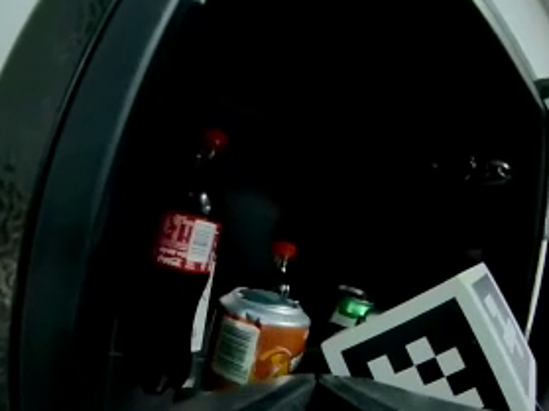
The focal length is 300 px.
Q1. how wide would u say the cola bottle at 182,256 is
Report lengths in cm.
A1. 5.0

Q2. Find the depth of the cola bottle at 182,256. Report lengths in cm.
A2. 22.8

